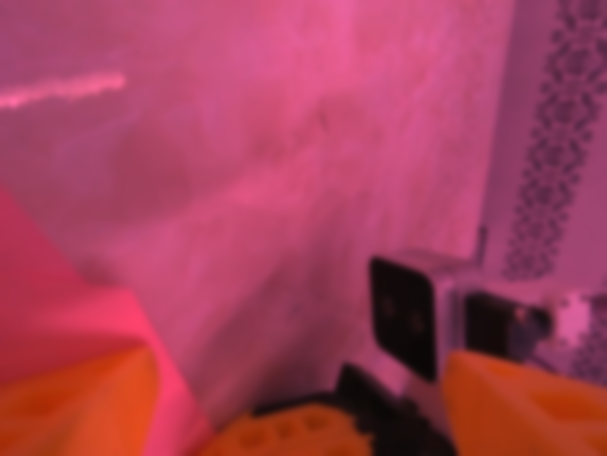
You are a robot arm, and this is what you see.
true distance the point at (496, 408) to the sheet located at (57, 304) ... 0.090 meters
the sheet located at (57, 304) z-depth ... 0.077 meters
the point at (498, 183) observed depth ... 0.554 meters
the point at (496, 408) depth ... 0.069 meters
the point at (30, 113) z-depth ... 0.066 meters
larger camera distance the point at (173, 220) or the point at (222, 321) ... the point at (222, 321)
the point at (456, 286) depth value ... 0.115 meters
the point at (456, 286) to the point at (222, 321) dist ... 0.075 meters
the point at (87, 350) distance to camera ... 0.085 meters
